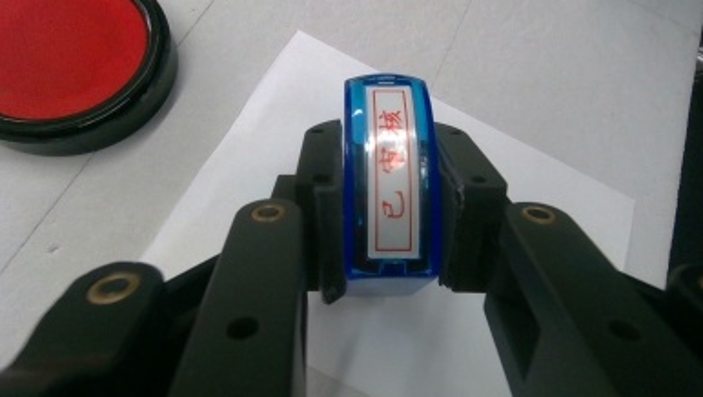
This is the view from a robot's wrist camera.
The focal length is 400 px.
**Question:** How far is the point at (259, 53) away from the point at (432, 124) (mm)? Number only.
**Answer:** 82

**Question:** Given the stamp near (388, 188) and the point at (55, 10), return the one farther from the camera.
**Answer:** point at (55, 10)

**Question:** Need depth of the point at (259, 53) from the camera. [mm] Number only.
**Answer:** 148

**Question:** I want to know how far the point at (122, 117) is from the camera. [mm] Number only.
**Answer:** 123

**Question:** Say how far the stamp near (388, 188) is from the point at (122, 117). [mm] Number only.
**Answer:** 89

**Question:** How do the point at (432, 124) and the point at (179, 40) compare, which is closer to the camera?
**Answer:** point at (432, 124)

